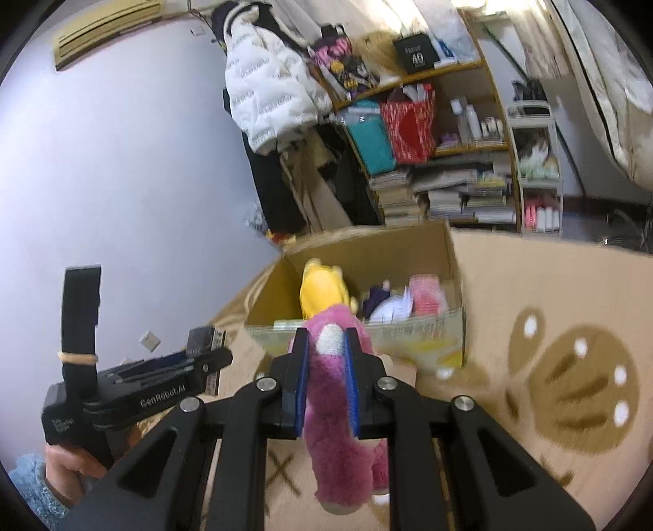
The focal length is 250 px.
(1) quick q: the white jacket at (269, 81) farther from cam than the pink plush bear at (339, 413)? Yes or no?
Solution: Yes
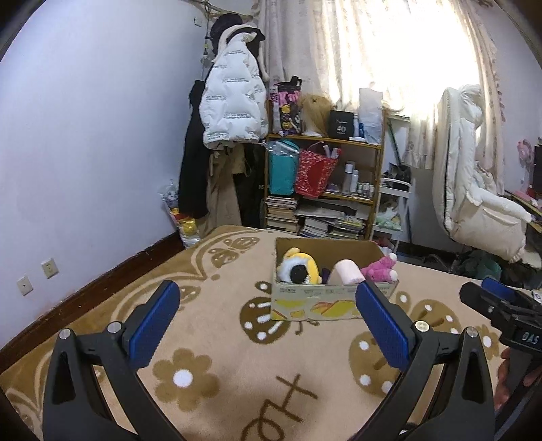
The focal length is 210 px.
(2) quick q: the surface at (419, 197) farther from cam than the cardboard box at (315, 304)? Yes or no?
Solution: Yes
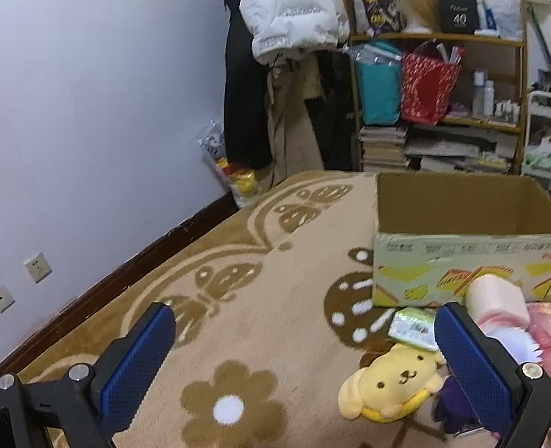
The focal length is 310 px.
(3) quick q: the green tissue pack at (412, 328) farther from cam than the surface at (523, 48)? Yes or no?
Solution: No
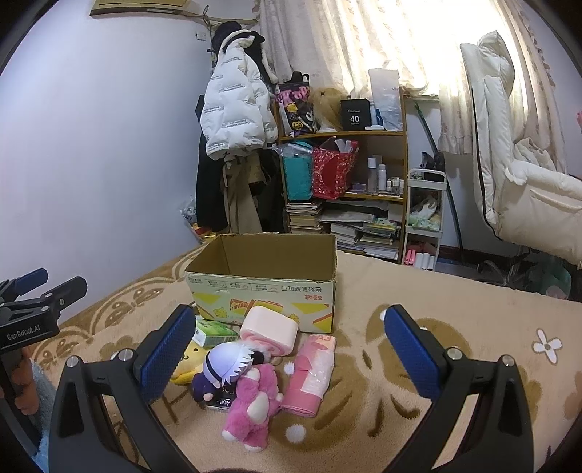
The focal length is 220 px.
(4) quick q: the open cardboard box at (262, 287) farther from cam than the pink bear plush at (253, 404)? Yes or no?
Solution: Yes
